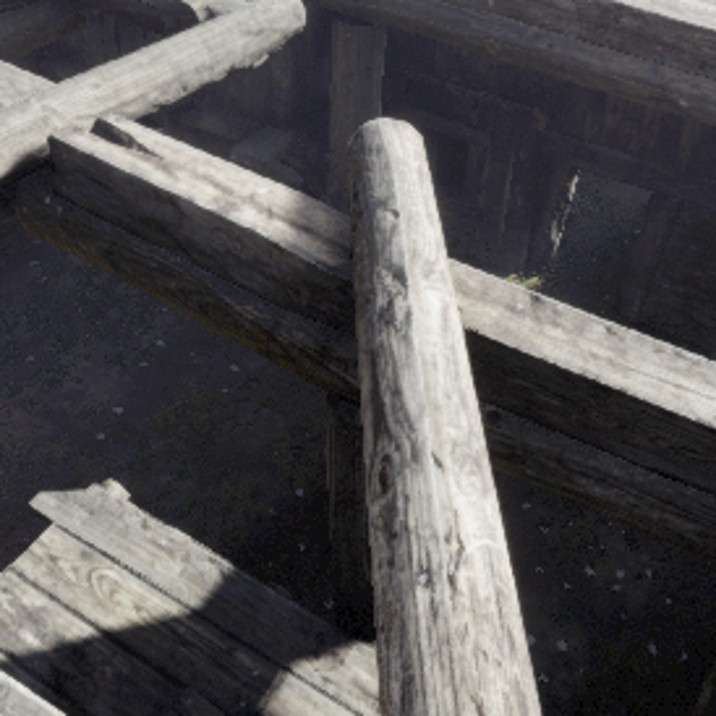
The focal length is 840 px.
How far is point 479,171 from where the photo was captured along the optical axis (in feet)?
37.0

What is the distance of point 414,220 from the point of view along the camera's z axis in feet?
12.3

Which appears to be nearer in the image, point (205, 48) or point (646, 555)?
point (205, 48)

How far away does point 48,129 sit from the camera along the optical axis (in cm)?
487

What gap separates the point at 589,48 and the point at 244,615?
16.9ft

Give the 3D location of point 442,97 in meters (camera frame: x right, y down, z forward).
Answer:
(1.16, -3.56, 10.90)

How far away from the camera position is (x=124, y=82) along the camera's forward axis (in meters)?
5.21

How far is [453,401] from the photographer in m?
3.00

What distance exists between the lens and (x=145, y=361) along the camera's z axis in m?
11.0

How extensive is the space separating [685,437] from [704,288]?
8045 millimetres

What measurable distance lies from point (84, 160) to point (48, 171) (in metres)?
0.49

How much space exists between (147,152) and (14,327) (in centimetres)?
732

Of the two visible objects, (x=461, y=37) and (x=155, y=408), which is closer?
(x=461, y=37)

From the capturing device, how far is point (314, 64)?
9411 millimetres

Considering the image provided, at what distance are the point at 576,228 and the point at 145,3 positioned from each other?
8613mm

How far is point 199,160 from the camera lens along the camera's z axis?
463 centimetres

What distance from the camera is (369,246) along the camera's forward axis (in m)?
3.73

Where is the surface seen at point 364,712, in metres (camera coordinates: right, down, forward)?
(0.07, 2.18, 5.71)

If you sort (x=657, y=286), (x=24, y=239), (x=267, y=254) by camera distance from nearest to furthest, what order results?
(x=267, y=254) < (x=657, y=286) < (x=24, y=239)

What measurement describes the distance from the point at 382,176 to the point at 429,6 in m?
4.02

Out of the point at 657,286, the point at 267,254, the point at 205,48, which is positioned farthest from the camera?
the point at 657,286

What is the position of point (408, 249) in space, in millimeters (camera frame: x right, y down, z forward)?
(228, -484, 3581)

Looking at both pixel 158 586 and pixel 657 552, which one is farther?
pixel 657 552
